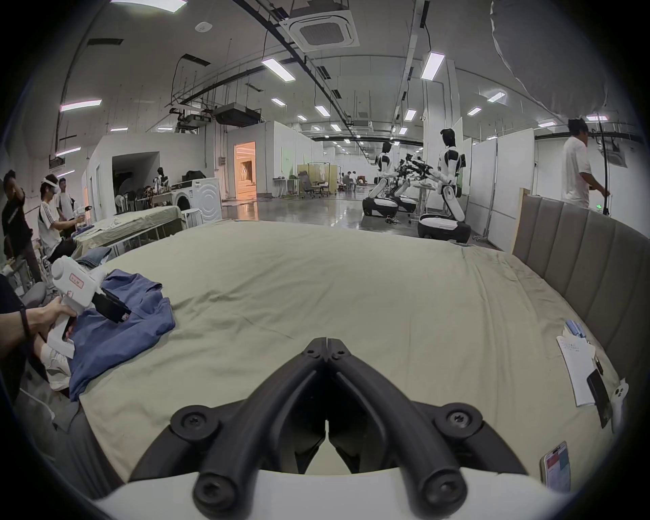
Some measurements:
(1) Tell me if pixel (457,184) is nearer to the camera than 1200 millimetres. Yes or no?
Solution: No
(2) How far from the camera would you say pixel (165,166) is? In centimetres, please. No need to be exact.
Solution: Approximately 475 centimetres
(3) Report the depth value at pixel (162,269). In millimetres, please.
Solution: Approximately 519 millimetres
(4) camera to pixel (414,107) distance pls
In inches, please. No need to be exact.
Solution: Approximately 199 inches
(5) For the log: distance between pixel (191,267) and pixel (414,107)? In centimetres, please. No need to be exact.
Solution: Approximately 807 centimetres
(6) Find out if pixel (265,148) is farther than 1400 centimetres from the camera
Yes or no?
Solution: No
